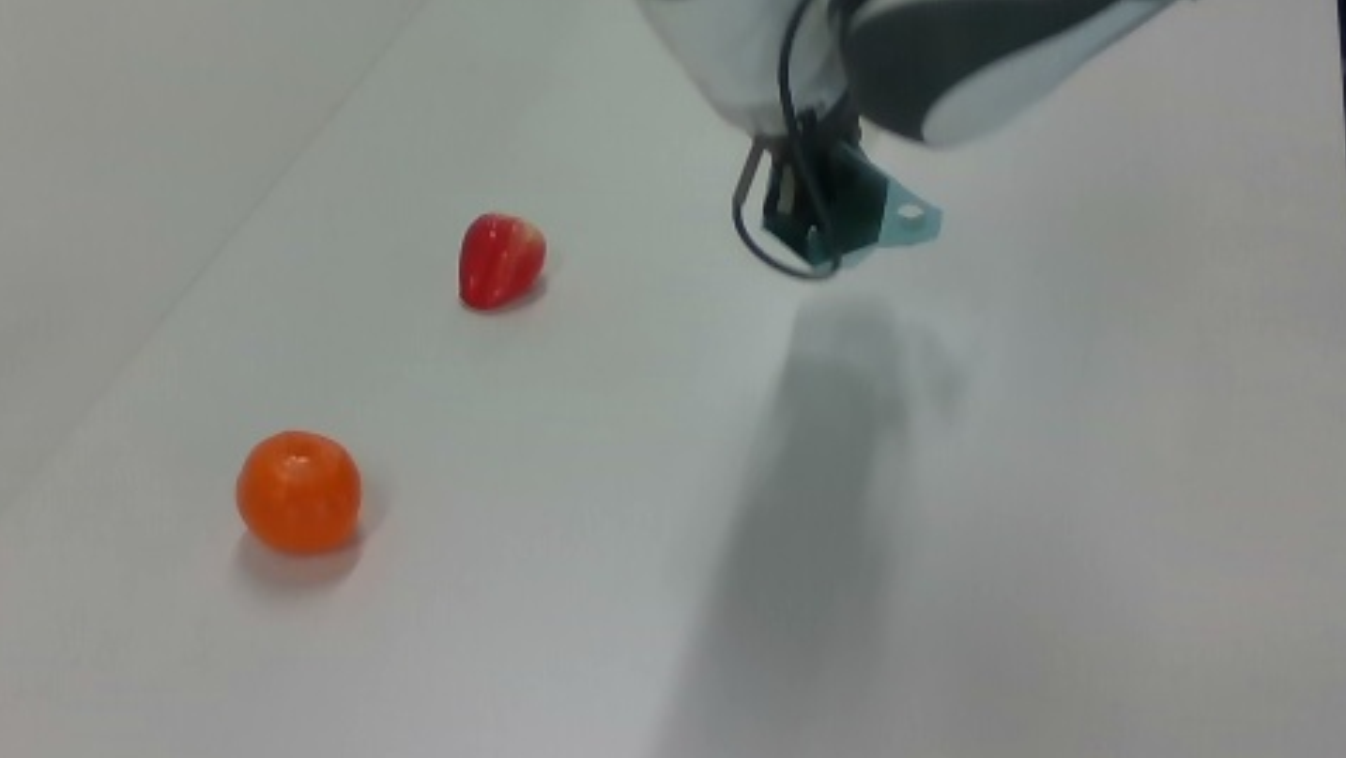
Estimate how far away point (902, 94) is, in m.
0.80
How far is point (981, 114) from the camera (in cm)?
80.1
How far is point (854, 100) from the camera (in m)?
0.99
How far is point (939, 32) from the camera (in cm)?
78.8
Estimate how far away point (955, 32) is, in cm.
78.3
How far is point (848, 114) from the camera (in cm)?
99.2
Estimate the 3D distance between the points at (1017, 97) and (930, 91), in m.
0.04
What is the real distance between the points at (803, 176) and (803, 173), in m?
0.002
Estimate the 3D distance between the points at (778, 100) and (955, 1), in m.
0.15
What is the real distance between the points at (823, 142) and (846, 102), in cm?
2.7
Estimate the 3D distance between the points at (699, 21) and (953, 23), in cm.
12.0
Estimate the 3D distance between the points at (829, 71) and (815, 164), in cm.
12.5
